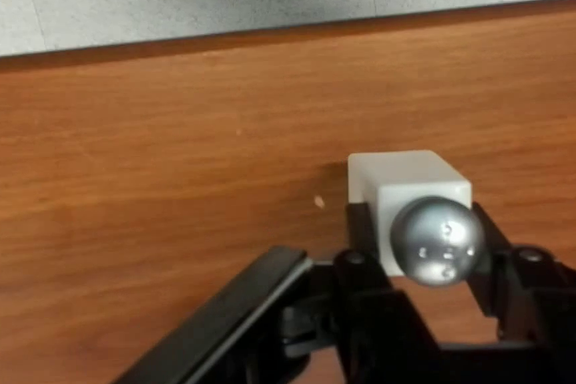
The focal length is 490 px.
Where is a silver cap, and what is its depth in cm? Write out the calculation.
Position in the image: (437, 241)
Opposite edges: (428, 197), (447, 284)
Apparent span = sqrt((447 - 428)^2 + (284 - 197)^2) = 89 px
Actual span: about 2.6 cm
Depth = focal length * actual span / apparent span = 490 * 2.6 / 89 = 14.3 cm
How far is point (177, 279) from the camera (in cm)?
22.7
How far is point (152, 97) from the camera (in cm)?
20.8
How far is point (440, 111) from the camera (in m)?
0.23
